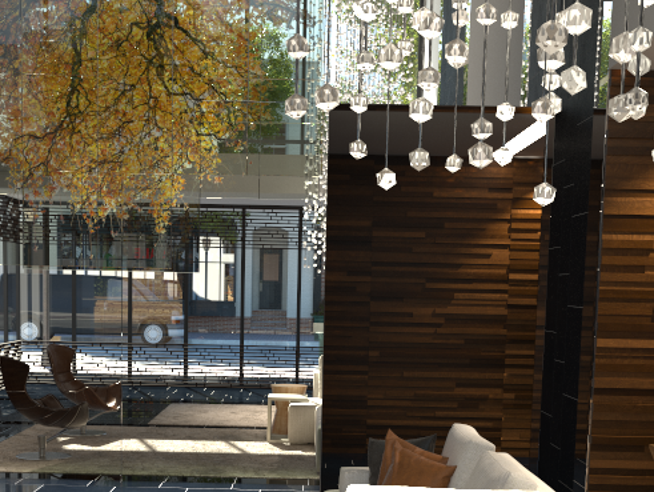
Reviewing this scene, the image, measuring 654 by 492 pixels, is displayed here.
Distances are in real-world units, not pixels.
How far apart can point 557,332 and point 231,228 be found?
231cm

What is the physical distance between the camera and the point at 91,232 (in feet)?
23.2

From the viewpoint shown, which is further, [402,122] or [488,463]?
[402,122]

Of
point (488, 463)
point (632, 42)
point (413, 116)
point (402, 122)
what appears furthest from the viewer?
point (402, 122)

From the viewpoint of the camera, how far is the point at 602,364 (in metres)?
6.63

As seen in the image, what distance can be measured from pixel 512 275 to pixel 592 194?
161 inches

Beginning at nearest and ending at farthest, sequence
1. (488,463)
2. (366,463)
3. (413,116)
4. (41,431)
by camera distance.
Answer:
(413,116) → (488,463) → (41,431) → (366,463)

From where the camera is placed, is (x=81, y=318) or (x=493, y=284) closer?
(x=81, y=318)

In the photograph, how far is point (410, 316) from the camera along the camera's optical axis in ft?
35.9

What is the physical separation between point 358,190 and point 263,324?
3248 mm

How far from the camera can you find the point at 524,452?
10.9 metres

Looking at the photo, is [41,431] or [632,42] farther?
[41,431]

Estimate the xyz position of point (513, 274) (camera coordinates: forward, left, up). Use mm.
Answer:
(10944, -1747, -277)

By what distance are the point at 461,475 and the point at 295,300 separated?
9.41ft

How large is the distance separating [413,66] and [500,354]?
3.78 metres

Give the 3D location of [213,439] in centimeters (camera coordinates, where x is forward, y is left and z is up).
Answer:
(794, 79, -135)

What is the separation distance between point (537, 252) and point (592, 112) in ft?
13.3

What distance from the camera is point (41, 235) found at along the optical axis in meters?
7.05

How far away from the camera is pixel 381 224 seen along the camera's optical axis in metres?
10.9

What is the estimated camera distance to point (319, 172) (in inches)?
280

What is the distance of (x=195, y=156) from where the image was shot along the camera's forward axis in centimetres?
709

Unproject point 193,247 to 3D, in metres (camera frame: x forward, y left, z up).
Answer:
(7.99, 0.92, -0.02)

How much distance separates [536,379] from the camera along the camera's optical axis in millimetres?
8217
